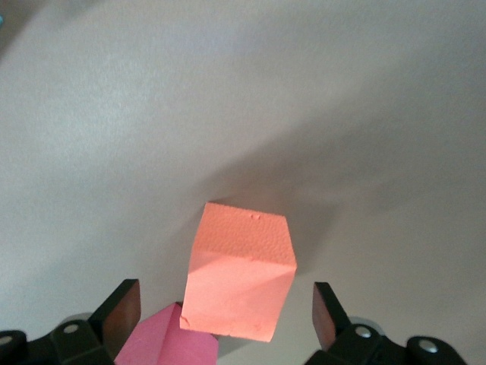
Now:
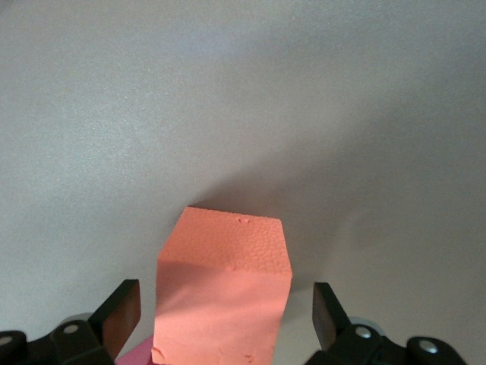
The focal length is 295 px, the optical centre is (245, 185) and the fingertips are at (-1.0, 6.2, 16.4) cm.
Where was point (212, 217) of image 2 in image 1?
[229, 213]
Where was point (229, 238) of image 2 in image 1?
[245, 233]
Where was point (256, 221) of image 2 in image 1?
[265, 218]
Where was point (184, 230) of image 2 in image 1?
[208, 225]
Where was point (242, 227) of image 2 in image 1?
[255, 223]
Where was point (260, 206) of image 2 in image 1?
[268, 202]
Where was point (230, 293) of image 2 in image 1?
[246, 278]
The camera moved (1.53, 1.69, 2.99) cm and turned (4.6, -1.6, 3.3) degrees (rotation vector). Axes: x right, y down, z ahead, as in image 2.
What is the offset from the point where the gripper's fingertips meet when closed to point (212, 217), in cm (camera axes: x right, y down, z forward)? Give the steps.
In image 1: (229, 213)
Lens distortion: small
With the camera's turn undone = (229, 213) rotated by (-4.6, 1.6, -3.3) degrees = (239, 238)
Disparity in x = 239 - 212 = 27 px
Pixels from centre = 239 - 245 = -6 px
Depth = (focal length * move right - pixels from centre * move ahead) / disparity = (295 * 1.53 - (-6) * 2.99) / 27 = (451.35 - (-17.94)) / 27 = 469.29 / 27 = 17.4 cm
Right of the camera = (x - centre x) * depth / focal length = (212 - 245) * 17.4 / 295 = -1.9 cm
Down from the camera = (y - centre y) * depth / focal length = (217 - 185) * 17.4 / 295 = 1.9 cm
From the fingertips = (right, down, depth) - fingertips = (-1.9, 1.9, 17.4) - (-1.0, 6.2, 16.4) = (-0.9, -4.3, 1.0) cm
Between the fingers? no
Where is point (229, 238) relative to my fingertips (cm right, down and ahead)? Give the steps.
In image 1: (245, 233)
Lens distortion: small
With the camera's turn undone = (245, 233) rotated by (-4.6, 1.6, -3.3) degrees = (257, 257)
Disparity in x = 257 - 229 = 28 px
Pixels from centre = 257 - 245 = 12 px
Depth = (focal length * move right - pixels from centre * move ahead) / disparity = (295 * 1.53 - 12 * 2.99) / 28 = (451.35 - 35.88) / 28 = 415.47 / 28 = 14.8 cm
Right of the camera = (x - centre x) * depth / focal length = (229 - 245) * 14.8 / 295 = -0.8 cm
Down from the camera = (y - centre y) * depth / focal length = (238 - 185) * 14.8 / 295 = 2.7 cm
From the fingertips = (right, down, depth) - fingertips = (-0.8, 2.7, 14.8) - (-1.0, 6.2, 16.4) = (0.2, -3.5, -1.6) cm
Between the fingers? no
